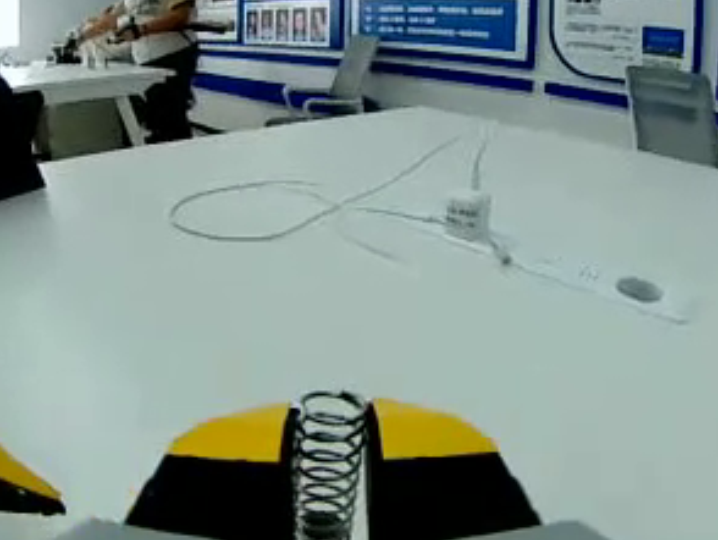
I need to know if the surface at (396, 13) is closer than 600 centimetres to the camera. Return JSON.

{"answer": true}

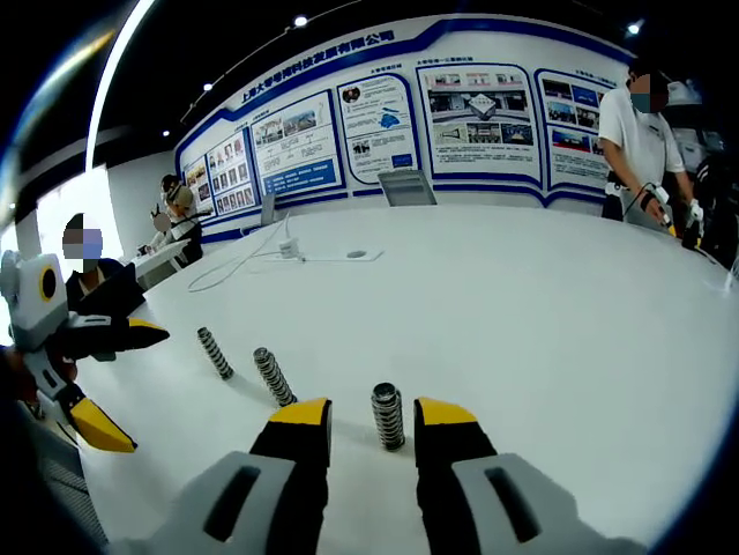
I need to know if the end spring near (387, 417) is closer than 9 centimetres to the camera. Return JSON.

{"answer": false}

